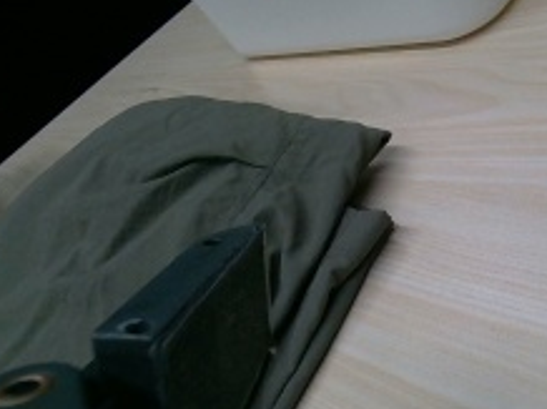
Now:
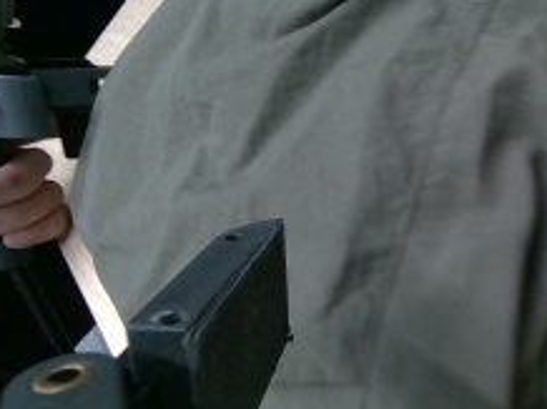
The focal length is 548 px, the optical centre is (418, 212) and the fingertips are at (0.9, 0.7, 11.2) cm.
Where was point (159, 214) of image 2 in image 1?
[36, 293]
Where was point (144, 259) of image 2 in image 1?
[15, 329]
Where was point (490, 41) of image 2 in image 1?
[262, 193]
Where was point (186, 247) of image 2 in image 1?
[55, 312]
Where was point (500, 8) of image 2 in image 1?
[272, 176]
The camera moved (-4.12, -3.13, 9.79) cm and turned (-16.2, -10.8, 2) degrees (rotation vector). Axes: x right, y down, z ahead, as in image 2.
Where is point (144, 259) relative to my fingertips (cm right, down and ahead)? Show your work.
In image 1: (15, 329)
Lens distortion: small
Corrected for the turn = (15, 329) rotated by (16.2, 10.8, -2) degrees = (164, 178)
Parallax in y = 178 - 259 = -81 px
Pixels from centre = 178 - 212 = -34 px
Depth = (focal length * move down - pixels from centre * move ahead) / parallax = (548 * (-3.13) - (-34) * 9.79) / (-81) = (-1715.24 - (-332.86)) / (-81) = -1382.38 / (-81) = 17.1 cm
Right of the camera = (x - centre x) * depth / focal length = (144 - 418) * 17.1 / 548 = -8.6 cm
Down from the camera = (y - centre y) * depth / focal length = (259 - 212) * 17.1 / 548 = 1.5 cm
From the fingertips = (right, down, depth) - fingertips = (-8.6, 1.5, 17.1) - (0.9, 0.7, 11.2) = (-9.5, 0.8, 5.9) cm
Is that point where the fingertips would close? no
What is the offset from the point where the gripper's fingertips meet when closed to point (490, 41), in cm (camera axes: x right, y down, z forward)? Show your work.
In image 1: (262, 193)
Lens distortion: small
Corrected for the turn = (262, 193) rotated by (16.2, 10.8, -2) degrees = (362, 39)
Parallax in x = 362 - 490 = -128 px
Pixels from centre = 362 - 418 = -56 px
Depth = (focal length * move right - pixels from centre * move ahead) / parallax = (548 * (-4.12) - (-56) * 9.79) / (-128) = (-2257.76 - (-548.24)) / (-128) = -1709.52 / (-128) = 13.4 cm
Right of the camera = (x - centre x) * depth / focal length = (490 - 418) * 13.4 / 548 = 1.8 cm
Down from the camera = (y - centre y) * depth / focal length = (41 - 212) * 13.4 / 548 = -4.2 cm
From the fingertips = (right, down, depth) - fingertips = (1.8, -4.2, 13.4) - (0.9, 0.7, 11.2) = (0.9, -4.9, 2.2) cm
Is that point where the fingertips would close? no
